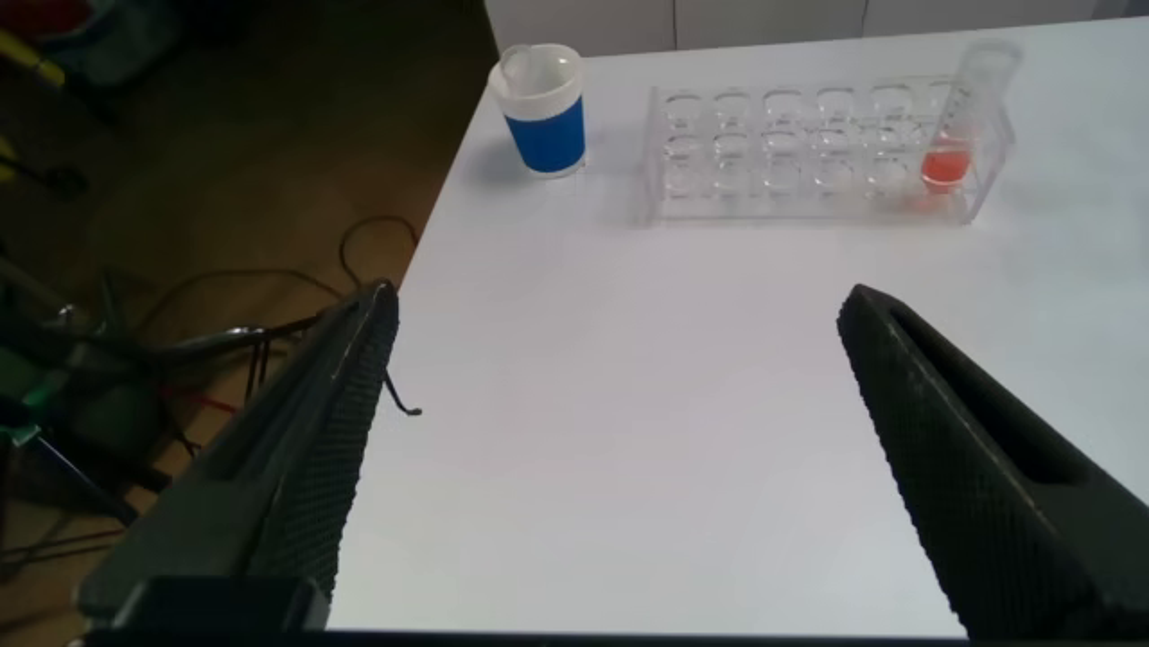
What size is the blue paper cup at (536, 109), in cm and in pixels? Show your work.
Physical span ≈ 10.7 cm
Edge pixels: (535, 45), (538, 175)
Apparent span = √((538 - 535)² + (175 - 45)²) = 130 px
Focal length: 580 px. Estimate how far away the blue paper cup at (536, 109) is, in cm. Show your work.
Depth = focal length × physical span / apparent span = 580 × 10.7 / 130 = 47.7 cm
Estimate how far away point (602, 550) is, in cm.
33.9
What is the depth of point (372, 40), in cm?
241.6
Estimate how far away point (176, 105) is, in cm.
243.1
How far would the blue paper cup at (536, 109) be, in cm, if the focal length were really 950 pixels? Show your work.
Depth = focal length × physical span / apparent span = 950 × 10.7 / 130 = 78.2 cm
